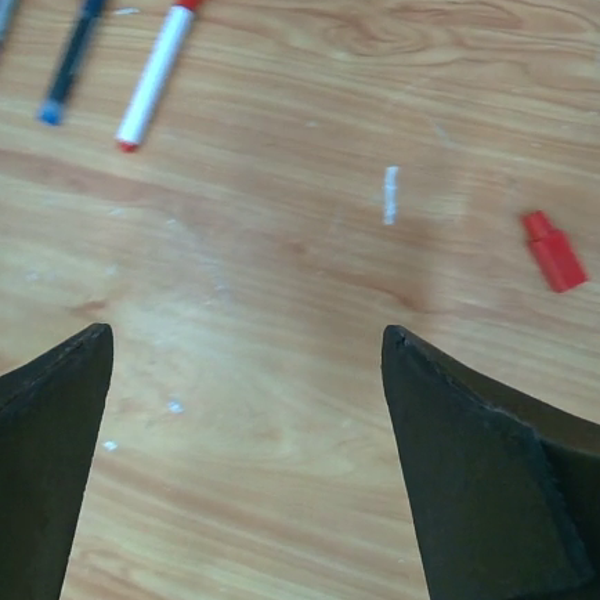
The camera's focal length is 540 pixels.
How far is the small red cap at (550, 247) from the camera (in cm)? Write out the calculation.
Actual size ≈ 3.4 cm
Endpoints: (531, 213), (572, 287)
Size in the image = √((572 - 531)² + (287 - 213)²) = 85 px
Distance = focal length × actual size / size in the image = 540 × 3.4 / 85 = 21.6 cm
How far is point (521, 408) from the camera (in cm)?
8.9
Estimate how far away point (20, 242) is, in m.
0.282
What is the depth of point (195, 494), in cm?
26.8
